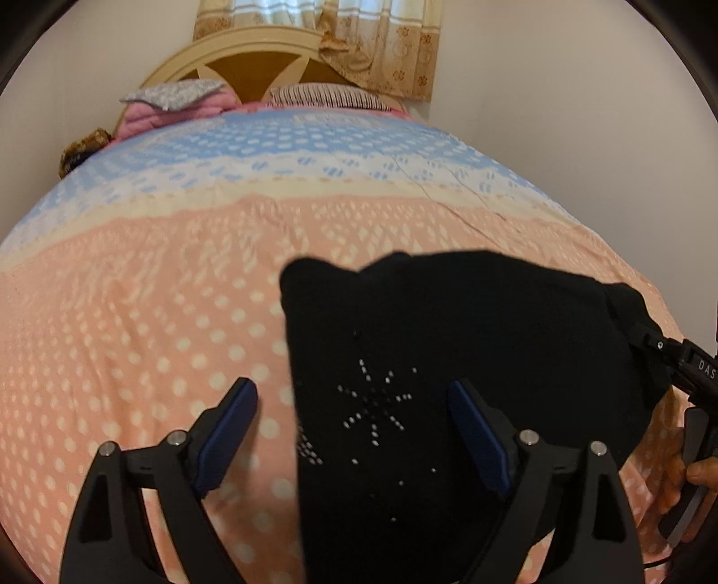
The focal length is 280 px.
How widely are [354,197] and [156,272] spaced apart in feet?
0.79

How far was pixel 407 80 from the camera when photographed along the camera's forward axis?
1274 mm

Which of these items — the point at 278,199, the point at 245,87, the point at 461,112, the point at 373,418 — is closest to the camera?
the point at 373,418

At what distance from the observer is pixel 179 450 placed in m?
0.06

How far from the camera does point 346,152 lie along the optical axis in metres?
0.47

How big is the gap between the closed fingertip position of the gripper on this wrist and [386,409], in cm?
3.0

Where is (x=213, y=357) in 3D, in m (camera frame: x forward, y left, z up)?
(0.144, 0.079, -0.029)

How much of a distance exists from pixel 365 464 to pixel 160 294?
198 mm

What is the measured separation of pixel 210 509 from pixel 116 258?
0.26m

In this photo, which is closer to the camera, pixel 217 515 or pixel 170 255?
pixel 217 515

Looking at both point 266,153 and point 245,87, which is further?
point 245,87

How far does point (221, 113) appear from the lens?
2.974 feet

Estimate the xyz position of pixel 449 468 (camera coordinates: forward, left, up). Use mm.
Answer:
(92, -40, -65)

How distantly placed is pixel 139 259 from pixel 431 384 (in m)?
0.27

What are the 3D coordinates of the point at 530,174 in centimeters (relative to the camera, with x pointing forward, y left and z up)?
(122.4, -106.8, 78.5)

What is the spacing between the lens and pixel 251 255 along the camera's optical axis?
0.22m

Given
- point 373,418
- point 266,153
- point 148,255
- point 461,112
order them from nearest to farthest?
point 373,418 < point 148,255 < point 266,153 < point 461,112

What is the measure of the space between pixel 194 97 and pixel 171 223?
3.470 feet

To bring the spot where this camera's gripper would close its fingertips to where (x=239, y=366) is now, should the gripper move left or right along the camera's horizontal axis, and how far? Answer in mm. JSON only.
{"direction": "left", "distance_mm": 61}

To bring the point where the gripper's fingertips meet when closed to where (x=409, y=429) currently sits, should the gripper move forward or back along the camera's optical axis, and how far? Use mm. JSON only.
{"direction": "back", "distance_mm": 29}

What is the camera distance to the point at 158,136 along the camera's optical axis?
65.3 cm

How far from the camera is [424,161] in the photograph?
50.1 centimetres

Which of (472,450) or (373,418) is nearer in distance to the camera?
(472,450)

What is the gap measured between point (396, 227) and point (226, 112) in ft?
3.95

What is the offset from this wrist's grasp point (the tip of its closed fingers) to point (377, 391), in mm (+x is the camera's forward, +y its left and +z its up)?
(-21, -12, 0)

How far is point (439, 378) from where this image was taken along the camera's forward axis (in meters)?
0.11

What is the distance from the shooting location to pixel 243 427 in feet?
0.31
